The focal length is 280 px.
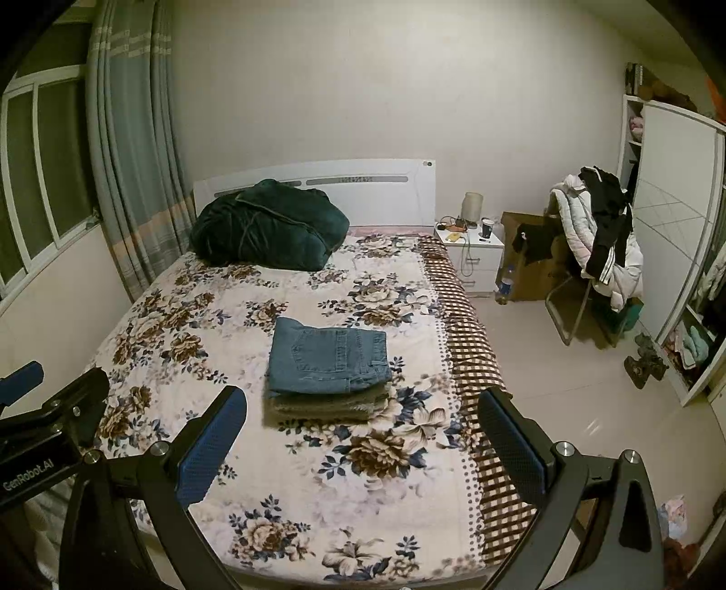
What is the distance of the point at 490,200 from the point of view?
61.83 inches

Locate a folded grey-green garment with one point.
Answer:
[325,406]

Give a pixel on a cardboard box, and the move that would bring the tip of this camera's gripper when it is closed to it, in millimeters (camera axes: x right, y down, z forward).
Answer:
[532,268], offset (1007, -274, 1310)

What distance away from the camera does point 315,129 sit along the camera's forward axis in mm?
1333

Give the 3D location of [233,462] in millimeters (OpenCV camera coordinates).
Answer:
(-285, 340, 507)

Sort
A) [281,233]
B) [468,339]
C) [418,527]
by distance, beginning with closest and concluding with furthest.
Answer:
[418,527] < [468,339] < [281,233]

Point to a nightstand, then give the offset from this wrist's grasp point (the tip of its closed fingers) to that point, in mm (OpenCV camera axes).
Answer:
[472, 254], offset (616, -342, 1345)

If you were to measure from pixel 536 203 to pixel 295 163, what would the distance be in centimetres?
158.4

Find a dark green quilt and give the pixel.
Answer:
(268,227)

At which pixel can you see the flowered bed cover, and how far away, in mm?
[218, 317], 905 mm

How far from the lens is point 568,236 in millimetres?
1162

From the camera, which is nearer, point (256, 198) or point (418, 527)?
point (418, 527)

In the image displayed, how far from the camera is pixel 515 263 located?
1.474 meters

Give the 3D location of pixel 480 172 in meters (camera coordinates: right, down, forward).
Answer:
(0.723, -0.833, 1.467)

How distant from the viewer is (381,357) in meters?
0.603

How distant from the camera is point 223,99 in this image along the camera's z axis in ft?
3.804

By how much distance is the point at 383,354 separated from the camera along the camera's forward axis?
611 millimetres

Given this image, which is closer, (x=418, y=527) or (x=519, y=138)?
(x=418, y=527)

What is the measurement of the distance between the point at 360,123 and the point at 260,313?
1173 mm

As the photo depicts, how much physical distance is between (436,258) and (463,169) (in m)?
0.704

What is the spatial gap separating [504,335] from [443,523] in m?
1.223

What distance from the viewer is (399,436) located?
0.562m
